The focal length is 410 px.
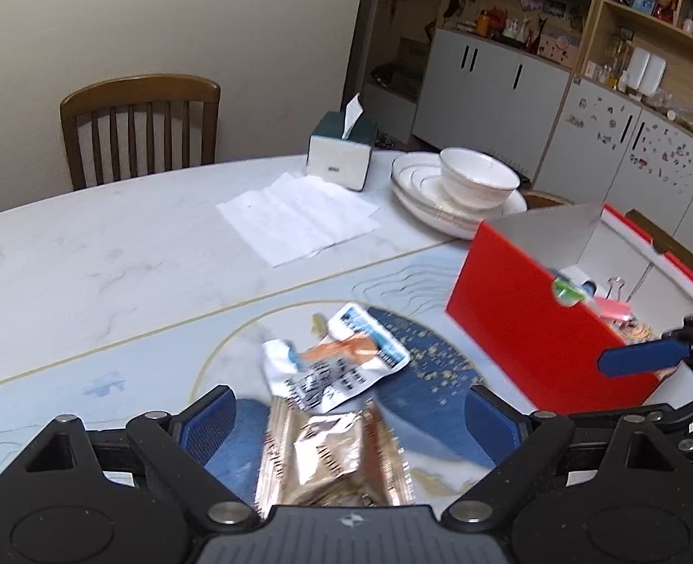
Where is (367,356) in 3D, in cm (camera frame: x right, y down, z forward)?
(1.7, 6.1, 33.6)

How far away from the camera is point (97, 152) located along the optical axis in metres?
0.97

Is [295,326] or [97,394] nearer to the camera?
[97,394]

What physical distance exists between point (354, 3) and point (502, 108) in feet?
4.19

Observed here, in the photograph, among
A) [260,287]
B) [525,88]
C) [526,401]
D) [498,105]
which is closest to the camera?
[526,401]

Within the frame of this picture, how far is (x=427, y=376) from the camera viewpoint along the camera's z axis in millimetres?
341

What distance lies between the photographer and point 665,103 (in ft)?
4.68

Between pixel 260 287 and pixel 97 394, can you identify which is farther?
pixel 260 287

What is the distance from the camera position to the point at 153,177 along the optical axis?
532mm

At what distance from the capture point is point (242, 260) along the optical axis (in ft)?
1.38

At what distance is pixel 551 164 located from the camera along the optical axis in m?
1.93

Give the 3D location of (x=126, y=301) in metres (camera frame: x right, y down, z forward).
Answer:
(-0.207, 0.017, 0.347)

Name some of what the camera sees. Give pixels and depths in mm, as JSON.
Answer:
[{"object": "red box", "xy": [526, 333], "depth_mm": 327}, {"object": "bowl", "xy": [471, 185], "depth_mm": 485}, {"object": "wooden chair", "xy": [141, 90], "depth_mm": 923}, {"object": "white-and-blue snack packet", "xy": [336, 361], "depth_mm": 317}, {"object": "brown foil wrapper", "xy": [334, 457], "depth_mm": 228}, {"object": "tissue box", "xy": [340, 149], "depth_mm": 550}]

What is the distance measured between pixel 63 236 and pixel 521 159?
221.7 centimetres

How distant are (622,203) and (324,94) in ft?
4.84

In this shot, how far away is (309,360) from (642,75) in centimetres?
229.9

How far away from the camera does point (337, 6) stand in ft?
3.68

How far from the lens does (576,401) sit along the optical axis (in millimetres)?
287
